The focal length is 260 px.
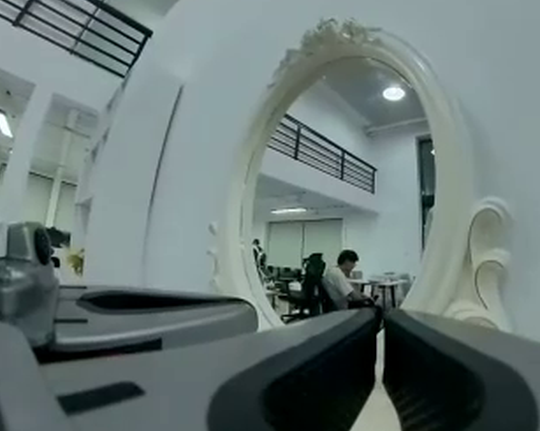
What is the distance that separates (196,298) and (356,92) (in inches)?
19.33

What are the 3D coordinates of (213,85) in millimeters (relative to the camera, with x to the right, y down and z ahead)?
(-249, -501, 1039)

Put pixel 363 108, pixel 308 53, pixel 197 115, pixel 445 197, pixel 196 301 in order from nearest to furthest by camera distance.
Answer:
pixel 196 301, pixel 445 197, pixel 363 108, pixel 308 53, pixel 197 115

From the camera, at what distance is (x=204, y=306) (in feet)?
0.471

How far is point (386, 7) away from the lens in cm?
45.2

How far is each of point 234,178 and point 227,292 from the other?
261 mm

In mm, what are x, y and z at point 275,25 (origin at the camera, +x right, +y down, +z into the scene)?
(-27, -636, 802)

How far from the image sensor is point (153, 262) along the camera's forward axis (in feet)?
3.658

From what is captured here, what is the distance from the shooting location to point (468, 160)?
0.860ft

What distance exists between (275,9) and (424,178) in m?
0.890

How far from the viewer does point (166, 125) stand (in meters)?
1.324

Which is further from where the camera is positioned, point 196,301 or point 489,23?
point 489,23

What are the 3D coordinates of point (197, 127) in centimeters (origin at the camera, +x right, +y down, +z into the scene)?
(-28.8, -32.5, 104.4)

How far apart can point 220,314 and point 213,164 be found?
0.779 meters

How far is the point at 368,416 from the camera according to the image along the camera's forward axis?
0.330 meters

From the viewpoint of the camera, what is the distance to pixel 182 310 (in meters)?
0.138

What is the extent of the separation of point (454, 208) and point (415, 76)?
22.0 cm

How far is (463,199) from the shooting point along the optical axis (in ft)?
0.847

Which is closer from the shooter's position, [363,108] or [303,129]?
[363,108]

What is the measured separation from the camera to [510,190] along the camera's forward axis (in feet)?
0.794

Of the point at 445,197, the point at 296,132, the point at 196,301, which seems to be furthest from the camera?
the point at 296,132

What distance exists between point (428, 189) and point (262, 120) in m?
0.449

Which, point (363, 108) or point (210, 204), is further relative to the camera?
point (210, 204)
